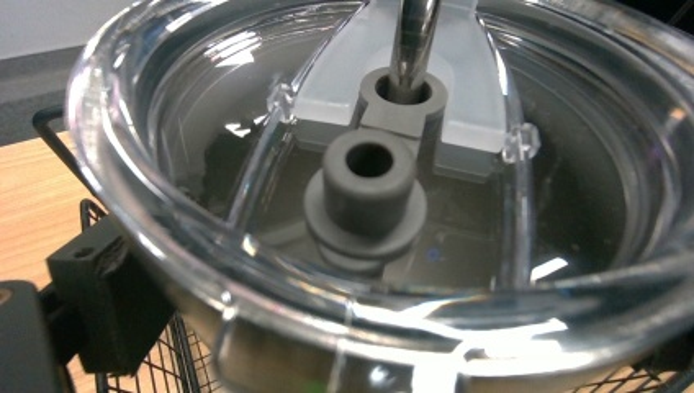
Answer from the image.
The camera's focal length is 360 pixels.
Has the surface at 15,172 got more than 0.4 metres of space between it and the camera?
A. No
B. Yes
A.

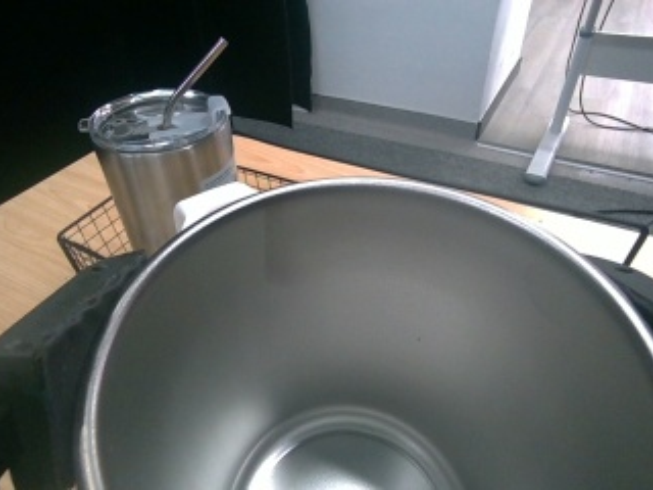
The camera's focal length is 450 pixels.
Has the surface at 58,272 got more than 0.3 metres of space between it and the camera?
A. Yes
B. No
A.

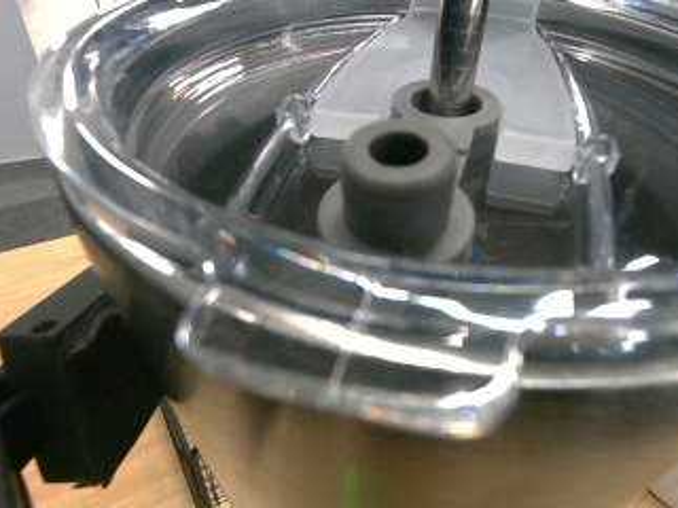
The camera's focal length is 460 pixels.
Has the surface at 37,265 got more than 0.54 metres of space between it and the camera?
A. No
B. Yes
A.

